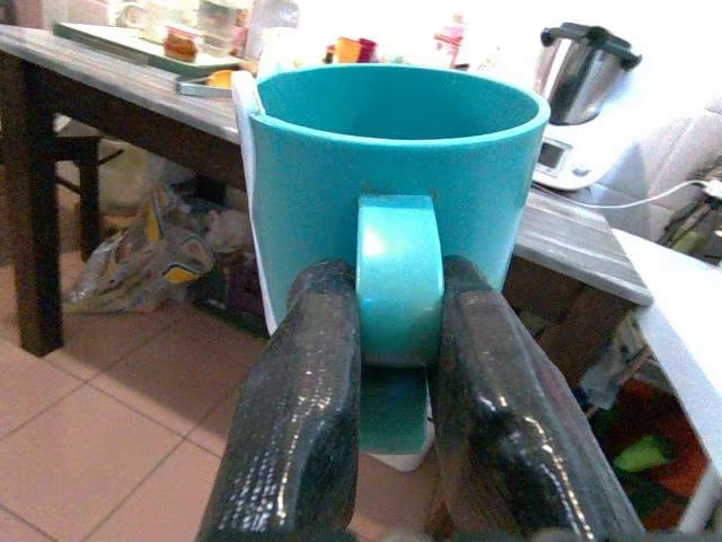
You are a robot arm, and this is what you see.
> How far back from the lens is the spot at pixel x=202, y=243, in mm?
1216 millimeters
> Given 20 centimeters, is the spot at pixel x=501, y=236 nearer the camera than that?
yes
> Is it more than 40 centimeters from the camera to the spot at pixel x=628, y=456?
yes
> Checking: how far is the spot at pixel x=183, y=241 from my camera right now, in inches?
46.7 inches
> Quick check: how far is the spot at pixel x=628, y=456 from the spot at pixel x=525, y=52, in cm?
82.2 centimeters
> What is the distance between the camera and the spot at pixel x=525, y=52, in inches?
36.5 inches
